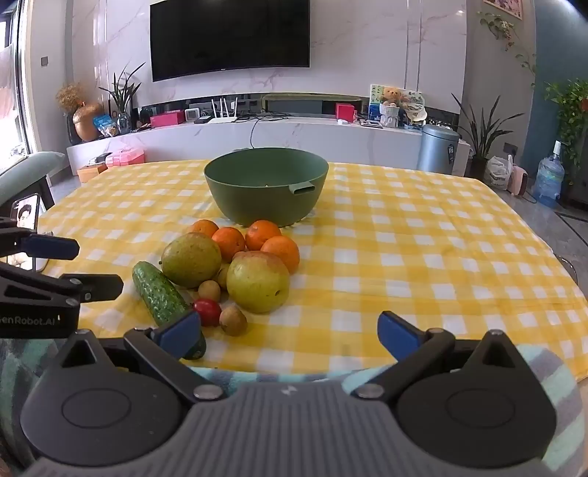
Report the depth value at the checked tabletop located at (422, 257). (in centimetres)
35 cm or so.
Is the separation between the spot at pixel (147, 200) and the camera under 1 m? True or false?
True
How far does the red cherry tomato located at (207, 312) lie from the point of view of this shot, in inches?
It's 10 in away.
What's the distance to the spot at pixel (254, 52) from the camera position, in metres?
1.53 m from the camera.
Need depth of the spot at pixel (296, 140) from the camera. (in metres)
1.74 m, roughly.
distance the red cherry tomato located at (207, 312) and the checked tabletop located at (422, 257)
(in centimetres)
Somewhere around 29 cm.
